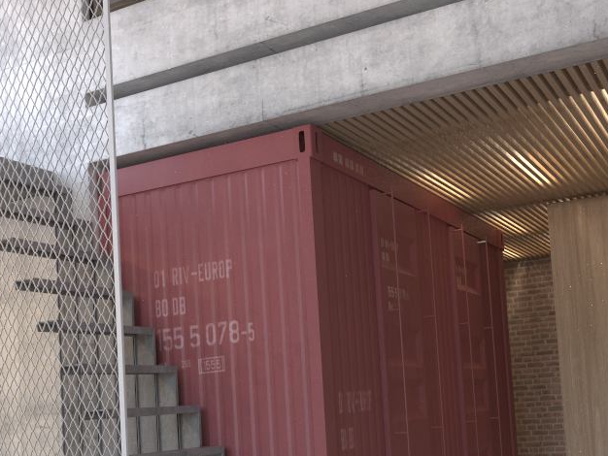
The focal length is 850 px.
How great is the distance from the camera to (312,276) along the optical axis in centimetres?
576

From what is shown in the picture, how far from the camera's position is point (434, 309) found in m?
7.31

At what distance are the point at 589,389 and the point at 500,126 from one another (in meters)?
3.26

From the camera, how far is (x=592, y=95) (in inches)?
238

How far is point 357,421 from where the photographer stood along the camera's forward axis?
19.9 ft

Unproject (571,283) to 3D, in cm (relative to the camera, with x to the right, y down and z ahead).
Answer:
(271, 57, 865)

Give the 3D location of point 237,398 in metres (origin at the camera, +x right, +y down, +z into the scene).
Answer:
(-0.47, 1.20, 5.93)

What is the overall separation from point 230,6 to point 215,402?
2.82 metres

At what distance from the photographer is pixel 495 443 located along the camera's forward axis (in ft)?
29.6

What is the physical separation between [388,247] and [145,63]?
7.76ft

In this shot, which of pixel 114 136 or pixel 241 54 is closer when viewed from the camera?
pixel 114 136

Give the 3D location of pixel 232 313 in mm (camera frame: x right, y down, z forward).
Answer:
(-510, 613, 6053)

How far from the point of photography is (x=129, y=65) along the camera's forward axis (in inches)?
263

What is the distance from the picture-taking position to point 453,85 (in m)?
5.59

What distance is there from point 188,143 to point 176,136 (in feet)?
0.34

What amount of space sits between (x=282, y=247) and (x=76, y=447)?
2.28 meters

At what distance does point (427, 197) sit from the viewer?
7992mm

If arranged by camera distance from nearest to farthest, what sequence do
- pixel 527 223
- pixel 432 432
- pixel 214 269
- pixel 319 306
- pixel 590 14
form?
1. pixel 590 14
2. pixel 319 306
3. pixel 214 269
4. pixel 432 432
5. pixel 527 223

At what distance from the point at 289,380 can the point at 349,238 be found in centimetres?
123

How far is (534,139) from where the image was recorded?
6947mm

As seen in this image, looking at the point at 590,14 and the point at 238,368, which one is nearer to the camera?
the point at 590,14

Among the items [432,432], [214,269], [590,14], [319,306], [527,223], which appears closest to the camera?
[590,14]

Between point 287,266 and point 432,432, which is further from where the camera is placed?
point 432,432
